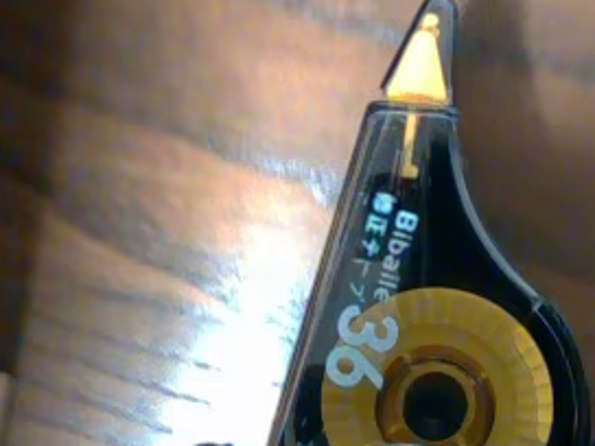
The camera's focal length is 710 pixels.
The distance between the camera and the spot at x=383, y=337 comes out to 86 millimeters.
In this image, the depth of the spot at x=558, y=125 is roughly 99 millimeters.
Looking through the camera, the spot at x=200, y=55 is about 115 millimeters away.
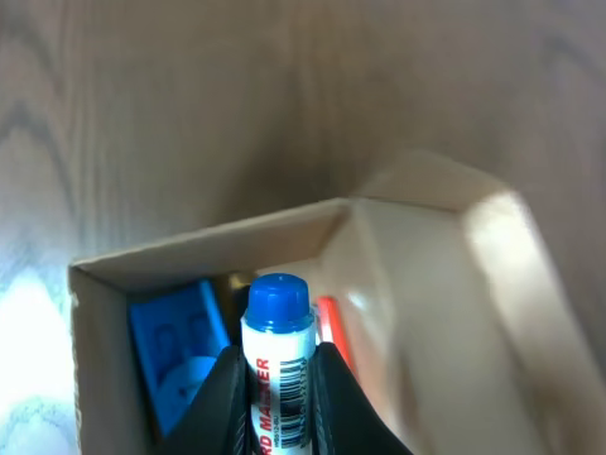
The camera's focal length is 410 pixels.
The distance between the camera and the spot at x=260, y=295 comes out to 84 millimeters.
In this image, the depth of the spot at x=571, y=132 is roughly 355 millimeters.
Looking through the camera, the spot at x=155, y=187 is about 297 millimeters away.
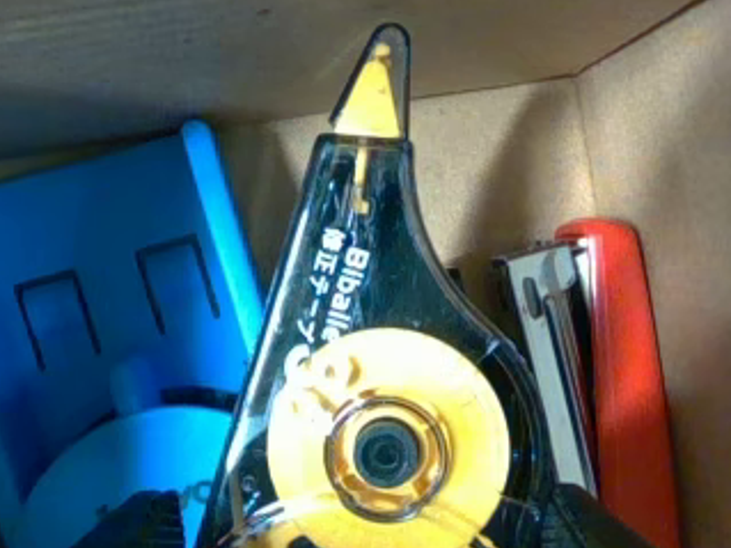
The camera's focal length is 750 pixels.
The distance between the camera and the spot at x=81, y=303 comes out to 131 millimeters.
In this image, the depth of the spot at x=551, y=494 is roughly 81 millimeters.
Looking through the camera, the spot at x=599, y=365 is about 139 millimeters away.
